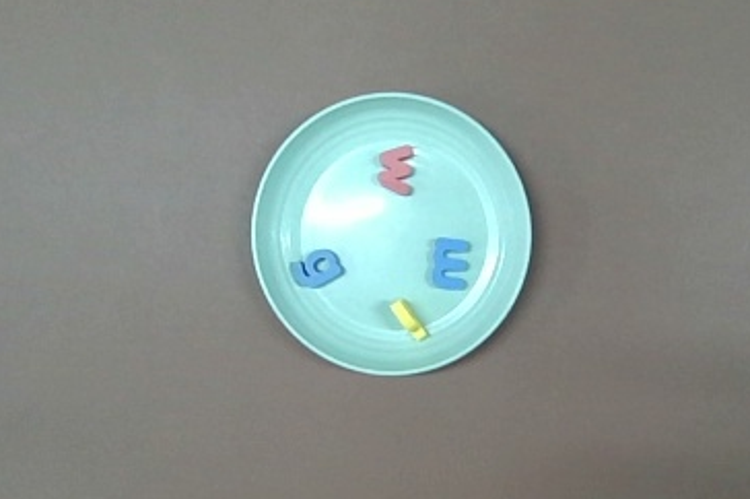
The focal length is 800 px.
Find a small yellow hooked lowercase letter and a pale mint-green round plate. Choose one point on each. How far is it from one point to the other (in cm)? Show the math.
Small yellow hooked lowercase letter: pixel (400, 306), depth ≈ 58.5 cm
Pale mint-green round plate: pixel (392, 213), depth ≈ 58.5 cm
Difference across the image ≈ 6.8 cm
Depth difference = 58.5 − 58.5 = 0.0 cm
Distance = √(difference across the image² + depth difference²) = √(6.8² + 0.0²) = 6.8 cm
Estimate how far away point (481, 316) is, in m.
0.580
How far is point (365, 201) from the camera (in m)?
0.584
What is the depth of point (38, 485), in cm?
61.9
